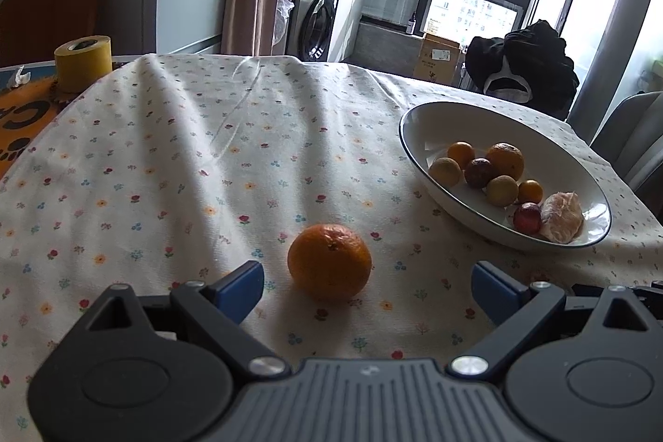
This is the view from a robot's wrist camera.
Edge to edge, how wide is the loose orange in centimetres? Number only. 4.4
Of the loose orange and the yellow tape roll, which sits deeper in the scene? yellow tape roll
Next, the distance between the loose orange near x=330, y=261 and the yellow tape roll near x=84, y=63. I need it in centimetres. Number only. 37.8
